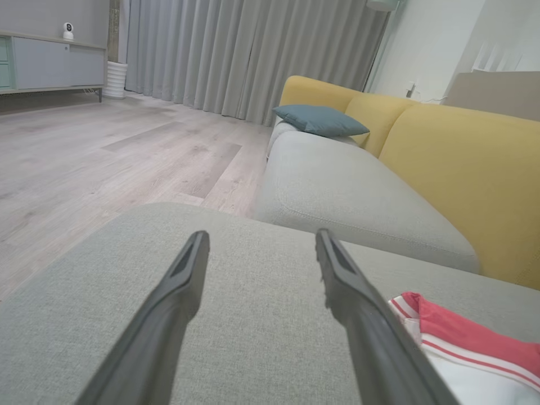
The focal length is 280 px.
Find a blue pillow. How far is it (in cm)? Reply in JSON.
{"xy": [319, 120], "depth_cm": 166.2}
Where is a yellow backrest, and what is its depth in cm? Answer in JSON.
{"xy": [516, 176], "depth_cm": 67.2}
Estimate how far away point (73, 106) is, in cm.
234.5
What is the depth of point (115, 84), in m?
2.923
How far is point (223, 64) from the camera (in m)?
3.414
